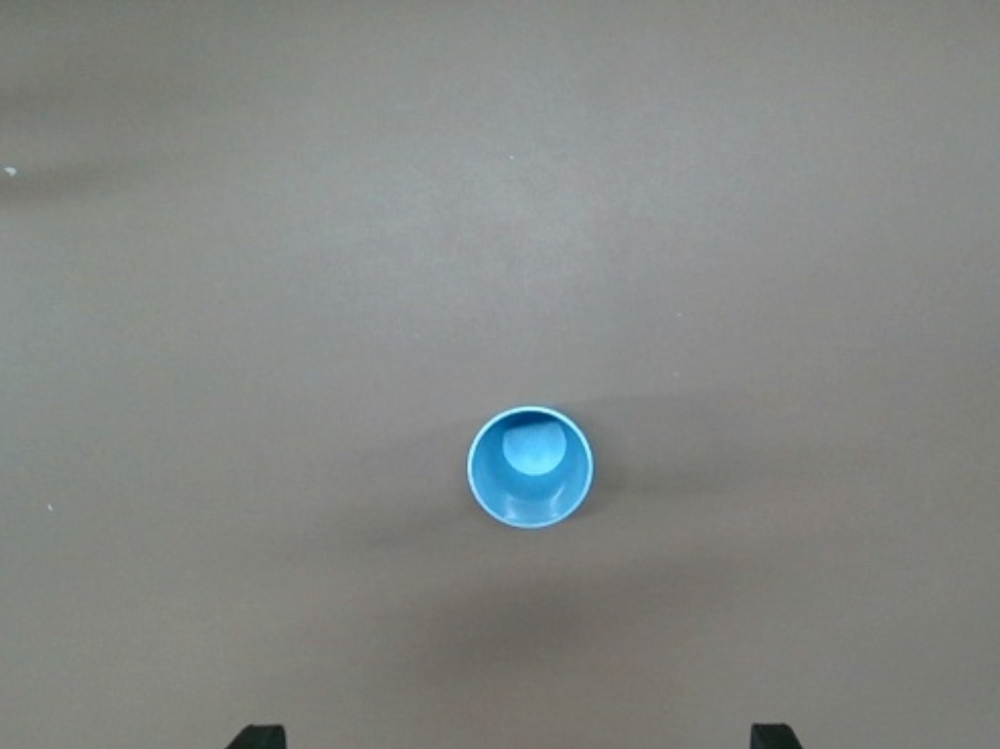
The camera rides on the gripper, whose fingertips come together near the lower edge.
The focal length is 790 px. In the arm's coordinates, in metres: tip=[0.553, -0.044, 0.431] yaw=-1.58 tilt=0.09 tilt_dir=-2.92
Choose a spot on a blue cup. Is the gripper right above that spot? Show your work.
Blue cup: pixel (531, 466)
Where the gripper would land: (545, 431)
Offset right in the picture ≈ -0.011 m
Offset up in the picture ≈ -0.025 m
Picture right, in the arm's axes = (cos(yaw), sin(yaw)) = (cos(-1.58), sin(-1.58)) = (-0.009, -1.000)
Picture up, in the arm's axes = (-sin(yaw), cos(yaw)) = (1.000, -0.009)
Move = offset right · picture right + offset up · picture up = -0.011 · (-0.009, -1.000) + (-0.025) · (1.000, -0.009) = (-0.025, 0.011) m
Goal = tip + move = (0.553, -0.044) + (-0.025, 0.011) = (0.528, -0.033) m
Distance to move = √((-0.025)² + 0.011²) = 0.027 m
Lined up (within 0.02 m)? 0.027 ≥ 0.02, so no
